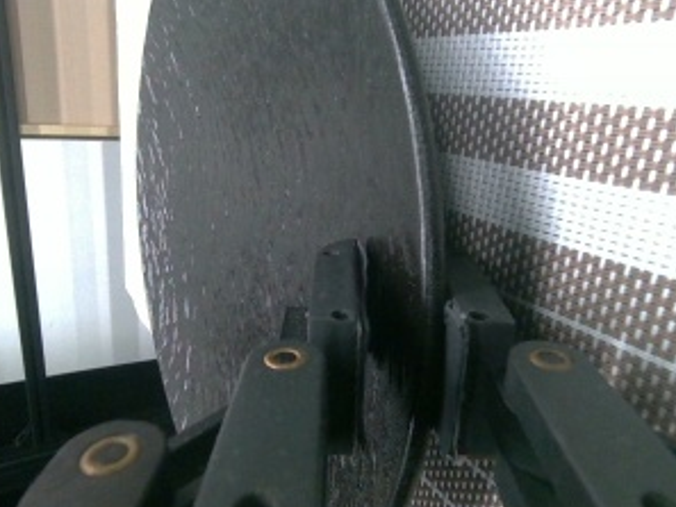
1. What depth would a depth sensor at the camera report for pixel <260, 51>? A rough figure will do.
131mm
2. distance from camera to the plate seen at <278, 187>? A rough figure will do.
139mm
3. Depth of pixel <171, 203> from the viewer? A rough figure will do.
219mm
